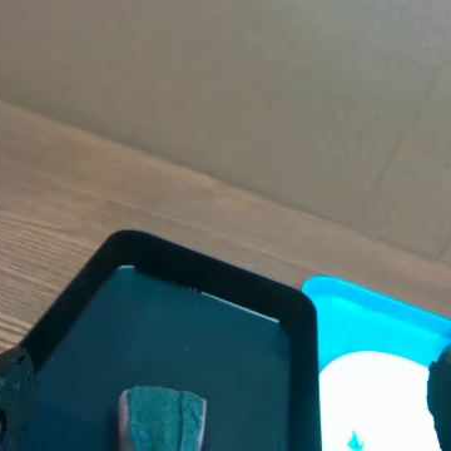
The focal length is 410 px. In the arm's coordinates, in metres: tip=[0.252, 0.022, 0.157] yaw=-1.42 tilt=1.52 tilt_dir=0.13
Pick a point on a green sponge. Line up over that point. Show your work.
Green sponge: at (160, 412)
Going straight down, the gripper lands: below the picture
Offset right in the picture ≈ 0.006 m
Offset up in the picture ≈ 0.084 m
Picture right, in the arm's axes = (cos(yaw), sin(yaw)) = (cos(-1.42), sin(-1.42)) = (0.150, -0.989)
Picture up, in the arm's axes = (-sin(yaw), cos(yaw)) = (0.989, 0.150)
Move = offset right * picture right + offset up * picture up = 0.006 * (0.150, -0.989) + 0.084 * (0.989, 0.150) = (0.084, 0.007) m
New position = tip + move = (0.252, 0.022) + (0.084, 0.007) = (0.336, 0.029) m
Distance to move = sqrt(0.084^2 + 0.007^2) = 0.084 m
Lined up before moving (within 0.02 m)? 0.084 >= 0.02, so no
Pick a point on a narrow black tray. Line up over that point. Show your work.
Narrow black tray: at (163, 318)
Going straight down, the gripper lands: below the picture
Offset right in the picture ≈ -0.002 m
Offset up in the picture ≈ 0.186 m
Picture right, in the arm's axes = (cos(yaw), sin(yaw)) = (cos(-1.42), sin(-1.42)) = (0.150, -0.989)
Picture up, in the arm's axes = (-sin(yaw), cos(yaw)) = (0.989, 0.150)
Move = offset right * picture right + offset up * picture up = -0.002 * (0.150, -0.989) + 0.186 * (0.989, 0.150) = (0.184, 0.030) m
New position = tip + move = (0.252, 0.022) + (0.184, 0.030) = (0.436, 0.052) m
Distance to move = sqrt(0.184^2 + 0.030^2) = 0.186 m
Lined up before moving (within 0.02 m)? 0.186 >= 0.02, so no
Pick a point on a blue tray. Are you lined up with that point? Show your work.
Blue tray: at (370, 321)
Going straight down, the gripper lands: below the picture
Offset right in the picture ≈ 0.211 m
Offset up in the picture ≈ 0.257 m
Picture right, in the arm's axes = (cos(yaw), sin(yaw)) = (cos(-1.42), sin(-1.42)) = (0.150, -0.989)
Picture up, in the arm's axes = (-sin(yaw), cos(yaw)) = (0.989, 0.150)
Move = offset right * picture right + offset up * picture up = 0.211 * (0.150, -0.989) + 0.257 * (0.989, 0.150) = (0.286, -0.170) m
New position = tip + move = (0.252, 0.022) + (0.286, -0.170) = (0.538, -0.148) m
Distance to move = sqrt(0.286^2 + (-0.170)^2) = 0.333 m
Lined up (within 0.02 m)? 0.333 >= 0.02, so no
